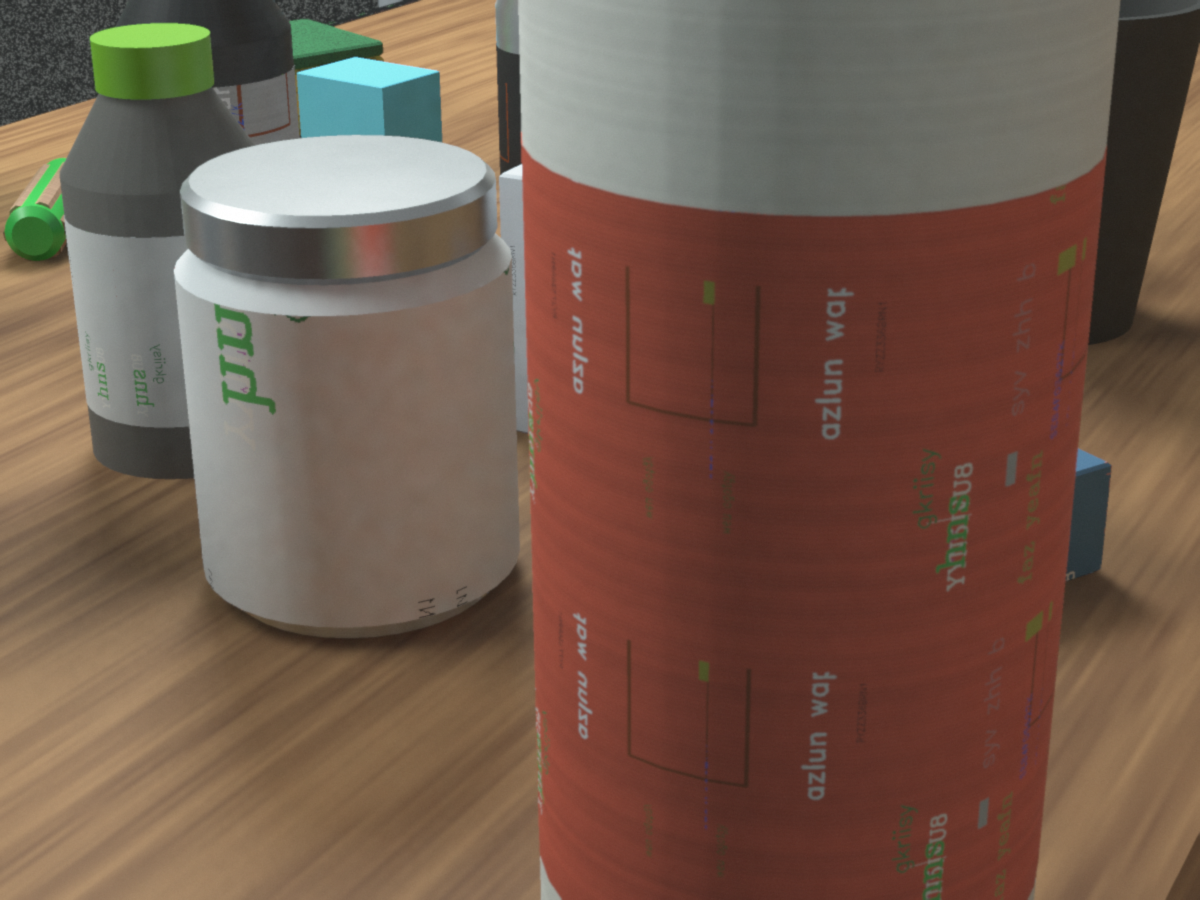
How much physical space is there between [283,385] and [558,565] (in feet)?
0.536

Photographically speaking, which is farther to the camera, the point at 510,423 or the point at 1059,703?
the point at 510,423

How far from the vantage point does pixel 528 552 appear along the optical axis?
0.482 metres

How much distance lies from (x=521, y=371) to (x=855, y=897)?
0.296 meters

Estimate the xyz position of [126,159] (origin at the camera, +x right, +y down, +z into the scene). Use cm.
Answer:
(-11.9, -7.3, 49.4)

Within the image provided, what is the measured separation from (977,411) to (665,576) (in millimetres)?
44

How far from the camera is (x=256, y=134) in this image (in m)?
0.623

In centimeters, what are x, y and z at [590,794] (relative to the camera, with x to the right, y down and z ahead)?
(-0.1, 4.8, 27.3)

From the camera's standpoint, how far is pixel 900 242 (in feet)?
0.744

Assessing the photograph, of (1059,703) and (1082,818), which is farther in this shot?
(1059,703)

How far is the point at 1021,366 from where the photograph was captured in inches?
9.48

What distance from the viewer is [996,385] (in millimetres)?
239

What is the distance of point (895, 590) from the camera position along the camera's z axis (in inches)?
9.65

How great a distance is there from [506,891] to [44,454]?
241mm

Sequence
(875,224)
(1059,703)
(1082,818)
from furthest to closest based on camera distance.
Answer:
(1059,703)
(1082,818)
(875,224)

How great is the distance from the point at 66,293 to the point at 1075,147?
0.490m

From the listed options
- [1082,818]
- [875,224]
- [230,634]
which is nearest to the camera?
[875,224]

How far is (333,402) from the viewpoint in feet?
1.359

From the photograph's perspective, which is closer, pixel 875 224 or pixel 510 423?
pixel 875 224

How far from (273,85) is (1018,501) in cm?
42.3

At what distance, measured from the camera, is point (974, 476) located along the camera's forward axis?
0.797 feet

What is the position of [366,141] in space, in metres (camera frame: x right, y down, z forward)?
(-0.054, -0.072, 0.457)

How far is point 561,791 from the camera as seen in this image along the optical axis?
0.919ft
